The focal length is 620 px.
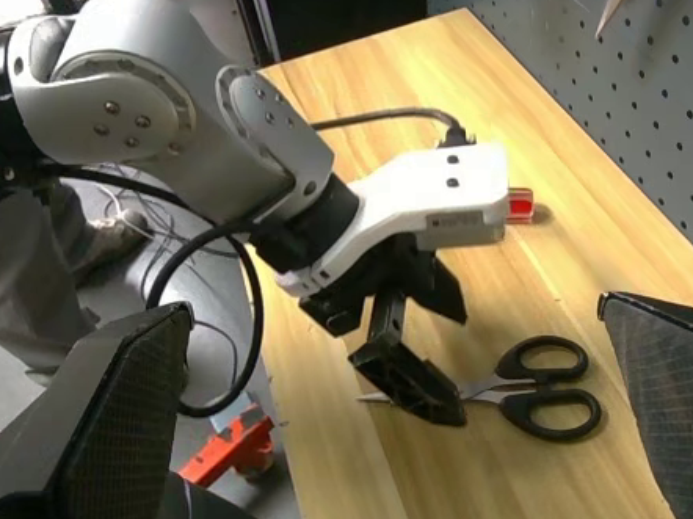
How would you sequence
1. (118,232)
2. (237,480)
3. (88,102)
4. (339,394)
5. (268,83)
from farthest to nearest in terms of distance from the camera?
(118,232) → (237,480) → (339,394) → (268,83) → (88,102)

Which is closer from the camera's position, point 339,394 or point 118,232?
point 339,394

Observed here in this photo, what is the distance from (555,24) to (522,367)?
27.2cm

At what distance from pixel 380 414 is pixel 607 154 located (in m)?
0.259

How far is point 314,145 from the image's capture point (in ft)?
0.904

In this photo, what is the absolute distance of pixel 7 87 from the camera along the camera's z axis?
0.755 feet

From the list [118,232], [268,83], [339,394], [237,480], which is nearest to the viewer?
[268,83]

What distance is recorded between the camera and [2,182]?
0.852ft

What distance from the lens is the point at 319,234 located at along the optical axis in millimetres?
277

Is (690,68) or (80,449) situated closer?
(80,449)

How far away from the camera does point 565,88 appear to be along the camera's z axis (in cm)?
48.8

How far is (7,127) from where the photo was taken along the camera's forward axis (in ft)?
0.780

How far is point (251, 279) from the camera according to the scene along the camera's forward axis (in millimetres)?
329

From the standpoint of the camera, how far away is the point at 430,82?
1.837ft

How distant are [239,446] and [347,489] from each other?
660 mm

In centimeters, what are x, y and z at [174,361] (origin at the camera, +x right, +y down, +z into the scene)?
(-2.7, 1.6, 9.7)

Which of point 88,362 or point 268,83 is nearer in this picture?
point 88,362

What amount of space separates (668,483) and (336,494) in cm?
26.8

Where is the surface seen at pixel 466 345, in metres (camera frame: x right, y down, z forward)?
(0.073, 0.053, 0.377)

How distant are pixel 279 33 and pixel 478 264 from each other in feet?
1.913

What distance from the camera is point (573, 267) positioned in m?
0.400

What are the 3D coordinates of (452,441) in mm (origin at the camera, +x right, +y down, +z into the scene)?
(58, 101, 341)

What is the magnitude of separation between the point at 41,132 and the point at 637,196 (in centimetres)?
37.2
